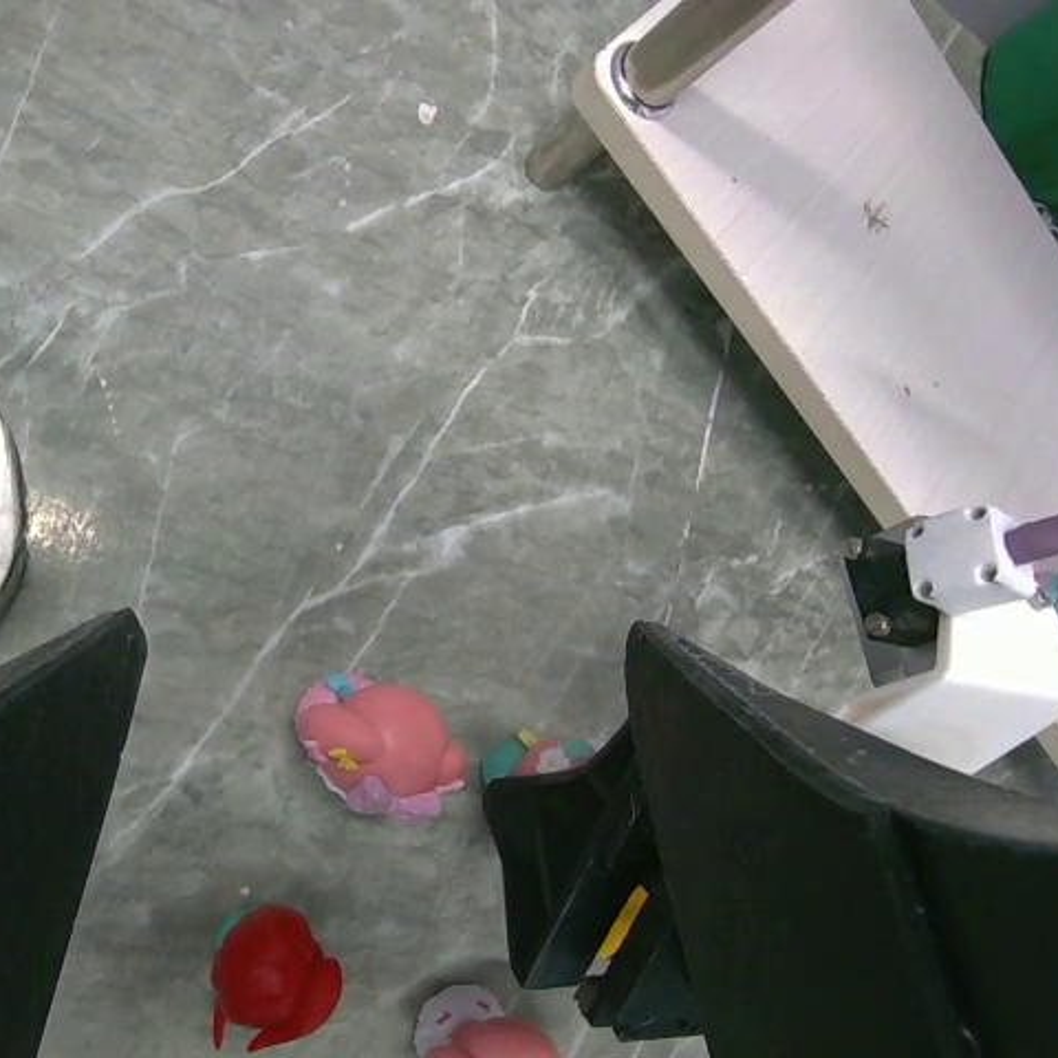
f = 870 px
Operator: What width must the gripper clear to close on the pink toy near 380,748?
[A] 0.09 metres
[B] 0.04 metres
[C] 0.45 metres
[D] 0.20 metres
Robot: B
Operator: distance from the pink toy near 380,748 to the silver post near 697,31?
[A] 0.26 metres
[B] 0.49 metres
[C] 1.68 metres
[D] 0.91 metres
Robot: A
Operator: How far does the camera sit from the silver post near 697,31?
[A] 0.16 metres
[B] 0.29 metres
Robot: B
